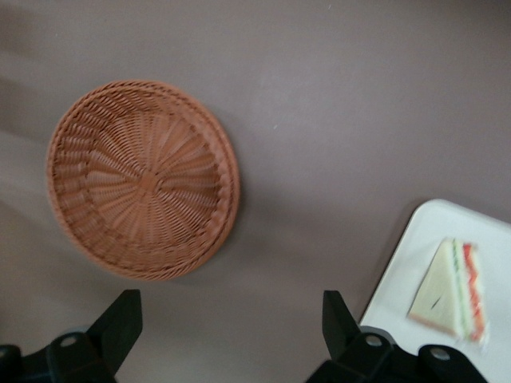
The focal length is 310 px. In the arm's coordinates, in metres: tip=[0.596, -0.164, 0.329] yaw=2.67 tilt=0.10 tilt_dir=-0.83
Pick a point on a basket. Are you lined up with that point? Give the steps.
Basket: pixel (142, 179)
Spot straight below the gripper: (269, 201)
Error right in the image: about -0.200 m
Error up in the image: about 0.037 m
Image right, in the arm's axes = (cos(yaw), sin(yaw)) = (cos(2.67), sin(2.67)) = (-0.891, 0.454)
Image up, in the arm's axes = (-sin(yaw), cos(yaw)) = (-0.454, -0.891)
Move = error right * image right + error up * image up = -0.200 * (-0.891, 0.454) + 0.037 * (-0.454, -0.891) = (0.161, -0.124) m
New position = tip + move = (0.596, -0.164) + (0.161, -0.124) = (0.757, -0.288) m
Length of the move = sqrt(0.161^2 + (-0.124)^2) = 0.203 m
Lined up (within 0.02 m)? 0.203 >= 0.02, so no
